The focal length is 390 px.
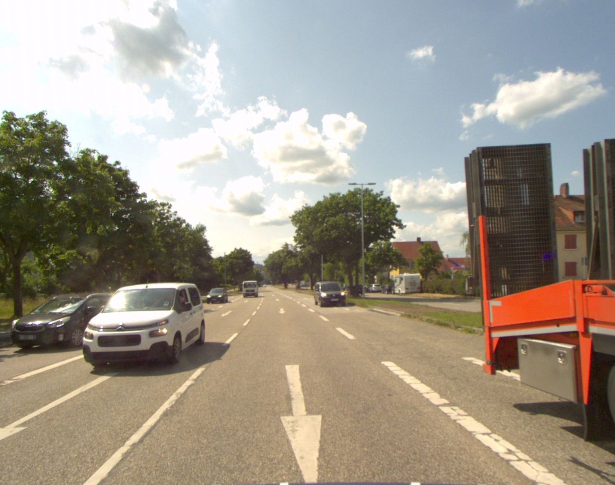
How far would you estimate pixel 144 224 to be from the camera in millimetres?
30925

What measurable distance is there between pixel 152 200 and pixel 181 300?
25725 millimetres

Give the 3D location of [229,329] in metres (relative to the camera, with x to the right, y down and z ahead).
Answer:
(-3.25, 3.60, 15.50)

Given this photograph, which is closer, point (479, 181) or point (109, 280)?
point (479, 181)

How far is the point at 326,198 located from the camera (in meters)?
43.5

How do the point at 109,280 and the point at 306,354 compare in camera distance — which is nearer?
the point at 306,354

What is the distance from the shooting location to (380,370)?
7208 millimetres

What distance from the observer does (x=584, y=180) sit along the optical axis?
5414 millimetres

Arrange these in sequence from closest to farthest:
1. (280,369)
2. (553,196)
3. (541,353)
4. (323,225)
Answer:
1. (541,353)
2. (553,196)
3. (280,369)
4. (323,225)

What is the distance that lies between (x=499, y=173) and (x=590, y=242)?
1.55 meters

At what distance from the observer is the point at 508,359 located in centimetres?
456

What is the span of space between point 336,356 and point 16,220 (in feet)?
64.2

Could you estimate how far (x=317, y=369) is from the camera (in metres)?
7.41

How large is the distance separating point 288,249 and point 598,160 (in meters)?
68.9

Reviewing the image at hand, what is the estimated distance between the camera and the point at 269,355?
9.08 metres

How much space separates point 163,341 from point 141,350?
546 millimetres

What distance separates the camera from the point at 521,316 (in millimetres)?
3942

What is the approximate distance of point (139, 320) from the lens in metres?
7.61

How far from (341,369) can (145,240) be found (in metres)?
28.6

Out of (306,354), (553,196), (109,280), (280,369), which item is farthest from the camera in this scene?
(109,280)

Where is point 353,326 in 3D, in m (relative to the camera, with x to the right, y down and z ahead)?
(1.74, 3.28, 14.96)

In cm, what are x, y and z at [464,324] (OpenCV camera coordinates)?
(515, 274, 1288)

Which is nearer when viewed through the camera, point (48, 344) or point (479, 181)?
point (479, 181)
